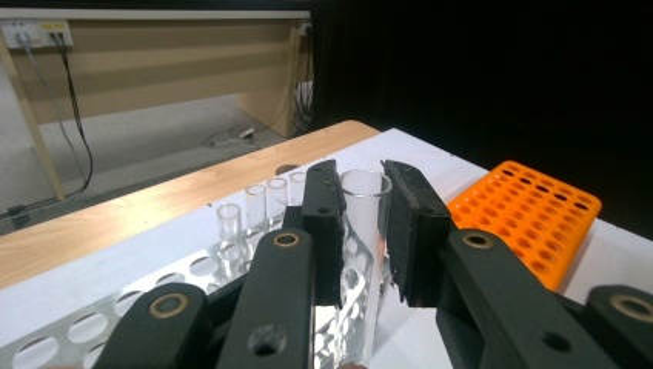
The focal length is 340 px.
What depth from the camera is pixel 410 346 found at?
278 mm

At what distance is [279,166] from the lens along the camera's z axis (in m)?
0.528

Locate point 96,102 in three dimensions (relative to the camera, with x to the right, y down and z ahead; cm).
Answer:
(-89.1, -32.0, 128.6)

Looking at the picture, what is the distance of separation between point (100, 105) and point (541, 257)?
151.5 cm

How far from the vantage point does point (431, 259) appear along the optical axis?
0.080 meters

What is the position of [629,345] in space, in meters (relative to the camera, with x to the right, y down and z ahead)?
(0.046, 0.024, 0.050)

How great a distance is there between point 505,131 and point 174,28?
1.318 metres

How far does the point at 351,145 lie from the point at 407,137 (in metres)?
0.119

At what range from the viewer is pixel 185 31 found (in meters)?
1.389

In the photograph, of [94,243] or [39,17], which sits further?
[39,17]

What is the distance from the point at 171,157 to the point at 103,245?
1.522 metres

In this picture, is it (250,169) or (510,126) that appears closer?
(250,169)

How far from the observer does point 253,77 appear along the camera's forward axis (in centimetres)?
171.2

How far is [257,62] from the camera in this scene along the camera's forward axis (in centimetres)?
168.7

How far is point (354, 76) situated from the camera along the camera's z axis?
1467mm

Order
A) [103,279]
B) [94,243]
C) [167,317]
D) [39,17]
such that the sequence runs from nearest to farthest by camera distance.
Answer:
[167,317], [103,279], [94,243], [39,17]

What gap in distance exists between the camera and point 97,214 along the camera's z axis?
391mm
